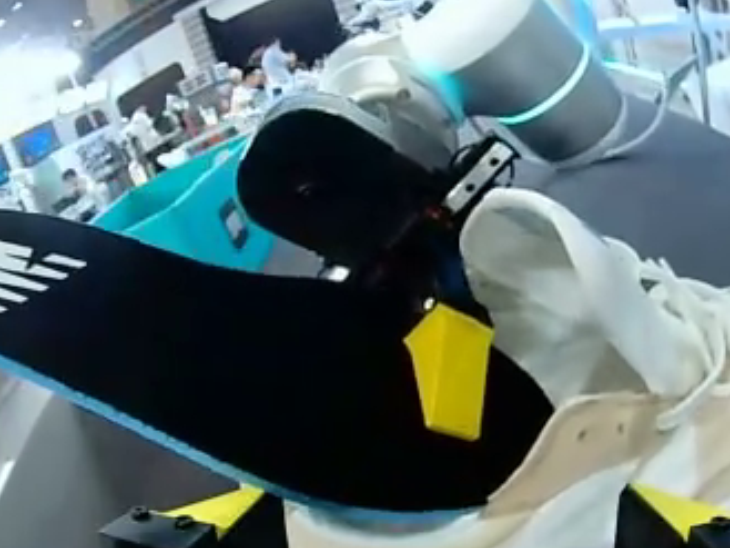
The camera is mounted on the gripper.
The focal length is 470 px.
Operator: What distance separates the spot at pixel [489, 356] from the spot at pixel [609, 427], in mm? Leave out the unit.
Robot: 50
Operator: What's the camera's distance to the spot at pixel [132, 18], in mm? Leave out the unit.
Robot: 5648
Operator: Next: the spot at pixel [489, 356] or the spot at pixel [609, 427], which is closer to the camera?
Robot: spot at pixel [609, 427]
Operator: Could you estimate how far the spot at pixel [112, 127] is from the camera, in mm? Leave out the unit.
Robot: 5536
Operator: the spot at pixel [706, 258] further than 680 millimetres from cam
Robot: No.
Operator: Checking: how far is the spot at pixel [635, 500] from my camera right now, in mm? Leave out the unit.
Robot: 84
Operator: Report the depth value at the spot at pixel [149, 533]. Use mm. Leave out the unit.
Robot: 72
